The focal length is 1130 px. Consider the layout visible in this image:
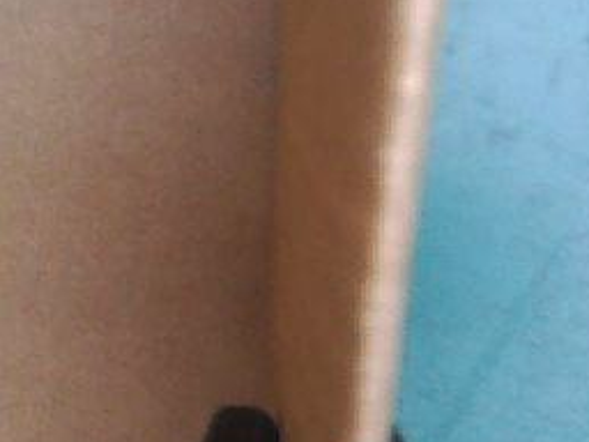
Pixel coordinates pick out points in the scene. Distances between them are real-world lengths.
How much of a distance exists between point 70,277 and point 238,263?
0.025 metres

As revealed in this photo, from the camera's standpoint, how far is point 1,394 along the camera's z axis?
17.1 cm

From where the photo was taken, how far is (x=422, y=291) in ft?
0.592

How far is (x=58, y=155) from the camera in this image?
0.162 m

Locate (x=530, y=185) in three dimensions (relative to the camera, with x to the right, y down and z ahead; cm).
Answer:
(3.7, -0.6, 17.8)

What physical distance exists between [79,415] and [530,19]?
0.298ft

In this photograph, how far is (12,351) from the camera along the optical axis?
6.66 inches

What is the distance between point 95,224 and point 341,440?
0.258 feet

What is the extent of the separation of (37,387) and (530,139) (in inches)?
3.31

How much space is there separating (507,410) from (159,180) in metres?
0.068

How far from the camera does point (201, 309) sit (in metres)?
0.167

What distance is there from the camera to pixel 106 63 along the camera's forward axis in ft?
0.521

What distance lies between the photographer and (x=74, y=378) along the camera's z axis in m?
0.170

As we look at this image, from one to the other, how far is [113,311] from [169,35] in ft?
0.136

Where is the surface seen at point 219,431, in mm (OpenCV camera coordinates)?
(-7, 21, 111)

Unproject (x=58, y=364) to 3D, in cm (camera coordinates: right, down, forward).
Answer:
(-3.5, 2.1, 17.0)

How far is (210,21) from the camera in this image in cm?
15.8

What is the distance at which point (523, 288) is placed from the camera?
18.1cm
